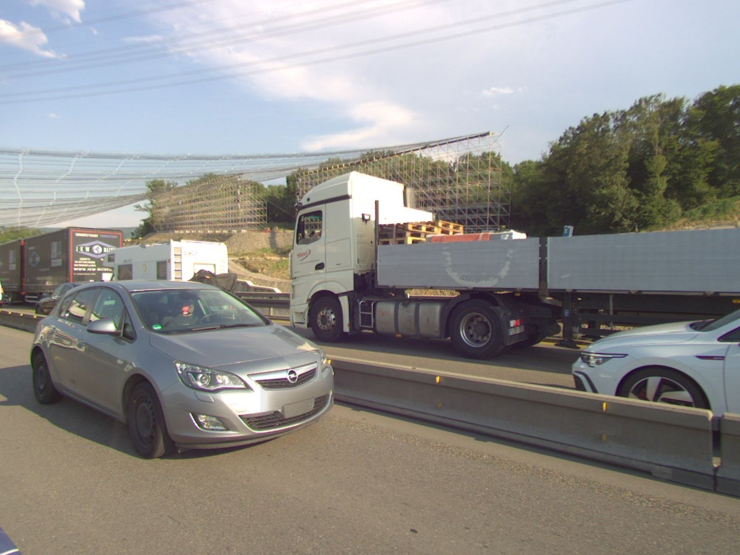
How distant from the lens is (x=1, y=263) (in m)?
30.6

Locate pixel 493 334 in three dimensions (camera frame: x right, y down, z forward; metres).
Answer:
(2.14, 0.96, 8.32)

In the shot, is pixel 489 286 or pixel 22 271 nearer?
pixel 489 286

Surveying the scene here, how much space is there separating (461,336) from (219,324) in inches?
182

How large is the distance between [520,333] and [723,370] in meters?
4.24

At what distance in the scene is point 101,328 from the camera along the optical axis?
4.72 metres

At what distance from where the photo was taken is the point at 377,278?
10166 mm

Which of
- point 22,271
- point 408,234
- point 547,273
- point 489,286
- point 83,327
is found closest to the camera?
point 83,327

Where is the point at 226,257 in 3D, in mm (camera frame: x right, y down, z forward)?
(-5336, -719, 17368)

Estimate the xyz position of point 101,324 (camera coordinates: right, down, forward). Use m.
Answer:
(-2.80, 0.48, 4.81)

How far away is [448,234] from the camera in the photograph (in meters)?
10.6

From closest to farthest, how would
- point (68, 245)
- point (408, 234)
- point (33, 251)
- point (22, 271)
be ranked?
point (408, 234) < point (68, 245) < point (33, 251) < point (22, 271)

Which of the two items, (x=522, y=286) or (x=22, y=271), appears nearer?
(x=522, y=286)

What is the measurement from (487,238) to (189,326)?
564 centimetres

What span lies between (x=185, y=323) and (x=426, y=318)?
16.5 ft

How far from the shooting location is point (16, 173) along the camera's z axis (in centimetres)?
5996

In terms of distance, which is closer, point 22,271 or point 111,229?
point 111,229

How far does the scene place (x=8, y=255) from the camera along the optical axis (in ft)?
95.7

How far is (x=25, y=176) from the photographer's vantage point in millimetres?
63381

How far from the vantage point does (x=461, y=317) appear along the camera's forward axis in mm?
8583

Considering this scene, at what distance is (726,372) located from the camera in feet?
13.7

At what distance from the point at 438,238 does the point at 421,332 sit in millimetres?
1803

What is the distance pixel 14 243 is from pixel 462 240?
30648 mm
